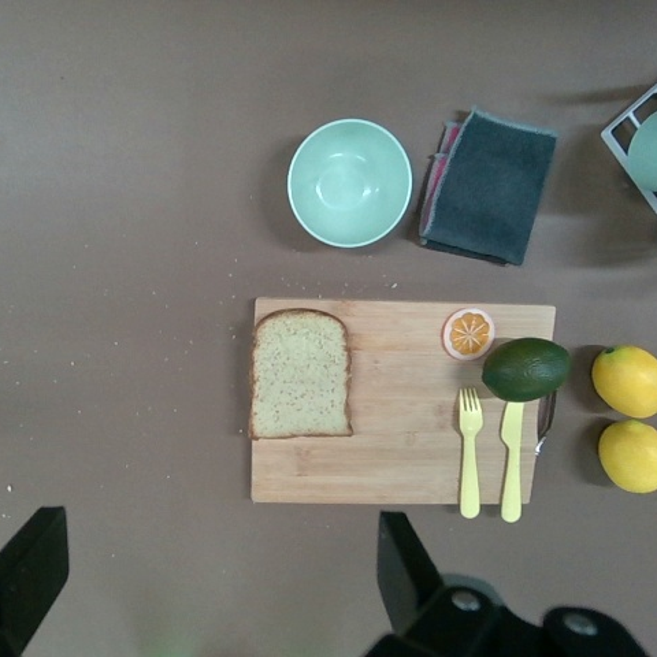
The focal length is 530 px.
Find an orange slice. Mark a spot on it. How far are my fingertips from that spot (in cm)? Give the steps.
Where the fingertips would meet: pixel (227, 523), depth ≈ 16.4 cm
Orange slice: pixel (470, 331), depth ≈ 57.2 cm
Ahead = object depth − fingertip depth = 57.2 − 16.4 = 40.8 cm
Right of the fingertips ≈ 23.6 cm
Down from the fingertips ≈ -5.9 cm
Total distance = √(ahead² + right² + down²) = √(40.8² + 23.6² + (-5.9)²) = 47.5 cm
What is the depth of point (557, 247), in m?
0.573
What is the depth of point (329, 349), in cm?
55.9
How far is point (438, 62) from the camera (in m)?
0.536
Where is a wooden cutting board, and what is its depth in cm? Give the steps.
Location: (400, 457)
Edge pixels: (400, 502), (405, 302)
Size in pixels = √((405 − 400)² + (502 − 302)²) = 200 px
Actual size ≈ 23.4 cm
Depth = focal length × actual size / size in pixels = 530 × 23.4 / 200 = 62.0 cm
